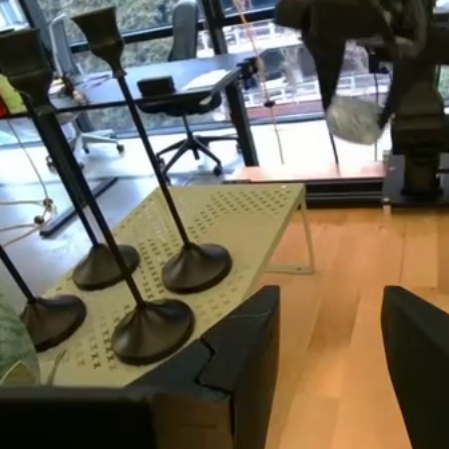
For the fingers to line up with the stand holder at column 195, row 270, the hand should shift 0.099 m to the left.
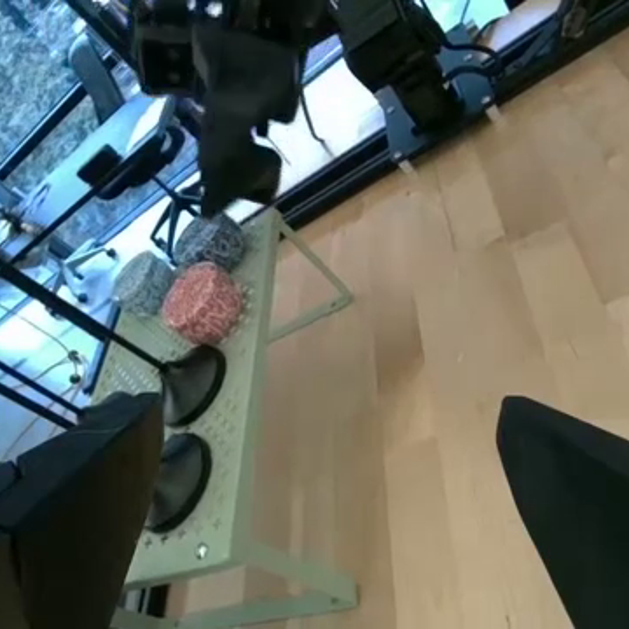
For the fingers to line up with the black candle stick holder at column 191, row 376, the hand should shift 0.074 m to the left.
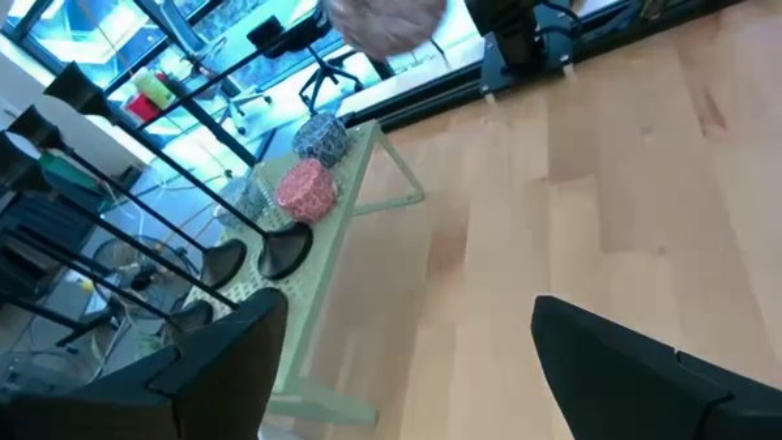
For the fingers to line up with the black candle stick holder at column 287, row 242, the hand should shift 0.092 m to the left.
